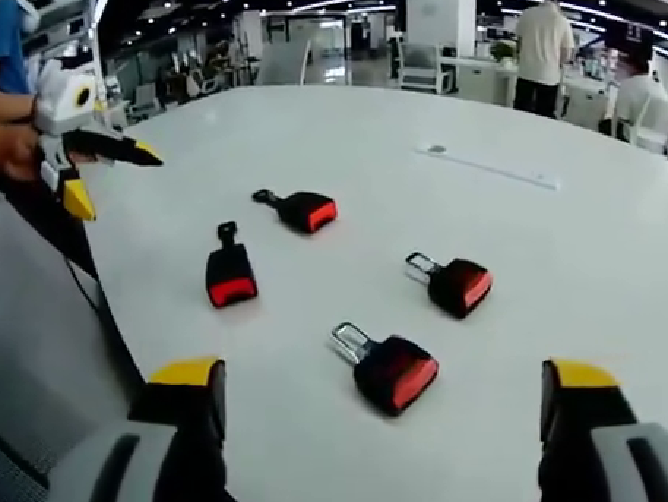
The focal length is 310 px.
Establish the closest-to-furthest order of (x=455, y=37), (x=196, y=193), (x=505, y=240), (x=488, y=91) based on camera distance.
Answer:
(x=505, y=240) → (x=196, y=193) → (x=488, y=91) → (x=455, y=37)

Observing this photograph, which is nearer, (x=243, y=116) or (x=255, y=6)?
(x=243, y=116)

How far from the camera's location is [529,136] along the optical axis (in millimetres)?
631

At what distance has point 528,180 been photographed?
44.7 centimetres

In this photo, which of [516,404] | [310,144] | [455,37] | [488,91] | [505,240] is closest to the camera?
[516,404]

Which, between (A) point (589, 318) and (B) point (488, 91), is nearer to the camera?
(A) point (589, 318)

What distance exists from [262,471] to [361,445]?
0.237 feet

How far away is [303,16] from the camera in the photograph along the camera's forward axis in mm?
5128

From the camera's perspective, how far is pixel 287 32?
17.068ft

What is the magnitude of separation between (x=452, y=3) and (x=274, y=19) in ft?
12.250

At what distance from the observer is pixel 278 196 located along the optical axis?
0.448 metres

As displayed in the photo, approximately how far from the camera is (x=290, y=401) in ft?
0.700

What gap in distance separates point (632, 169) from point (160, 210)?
1.055 metres

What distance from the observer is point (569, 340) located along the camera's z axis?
210 mm

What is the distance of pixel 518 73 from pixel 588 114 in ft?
2.422

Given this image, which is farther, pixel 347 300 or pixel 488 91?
pixel 488 91

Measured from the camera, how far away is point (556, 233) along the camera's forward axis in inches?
12.92

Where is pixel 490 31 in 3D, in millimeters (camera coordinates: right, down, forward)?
(2845, -4133, 4162)

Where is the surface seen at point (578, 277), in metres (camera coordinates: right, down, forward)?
(0.270, 0.035, 0.265)

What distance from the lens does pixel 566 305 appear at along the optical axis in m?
0.241

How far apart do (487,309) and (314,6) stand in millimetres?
7253

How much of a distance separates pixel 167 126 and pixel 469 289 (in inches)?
50.31

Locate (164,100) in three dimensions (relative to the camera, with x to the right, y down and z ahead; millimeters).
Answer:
(-3153, -2598, 4471)
